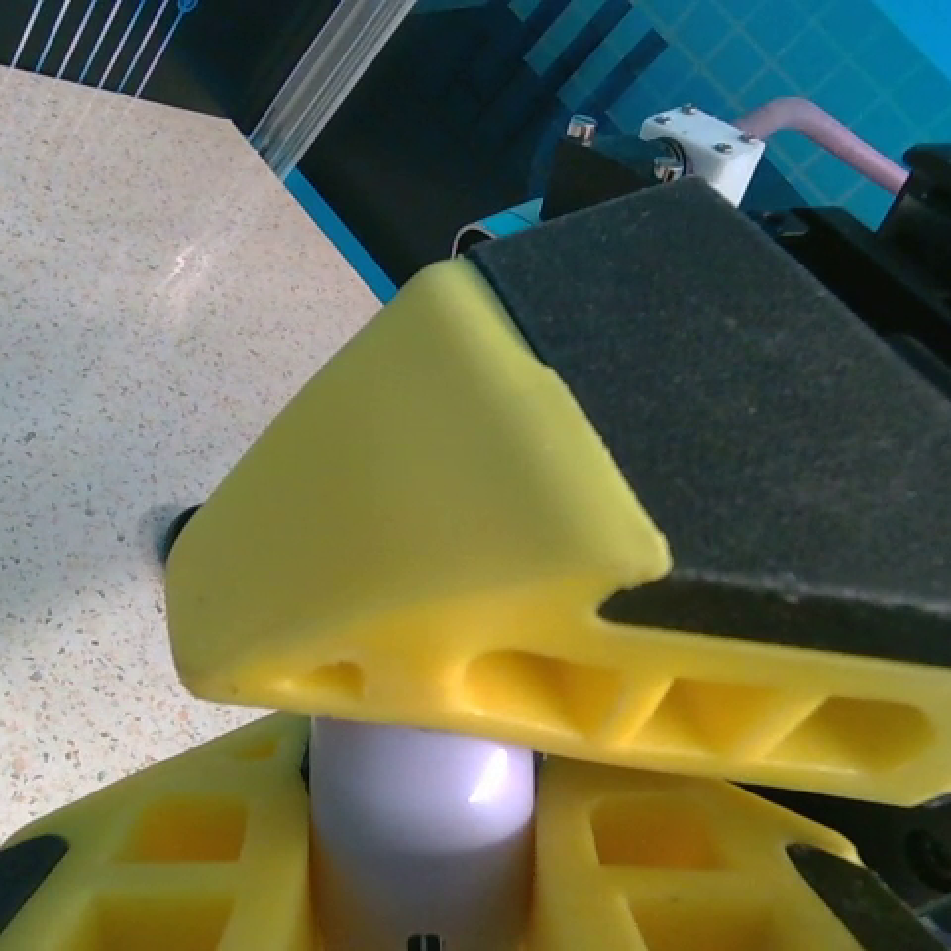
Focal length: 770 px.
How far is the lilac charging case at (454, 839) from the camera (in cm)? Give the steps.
Real span ≈ 1.9 cm
Edges: (311, 834), (533, 842)
Apparent span = sqrt((533 - 311)^2 + (842 - 834)^2) = 222 px
Depth = focal length * real span / apparent span = 770 * 1.9 / 222 = 6.6 cm
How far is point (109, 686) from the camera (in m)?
0.296
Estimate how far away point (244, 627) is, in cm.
5.7
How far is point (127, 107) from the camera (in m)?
0.595
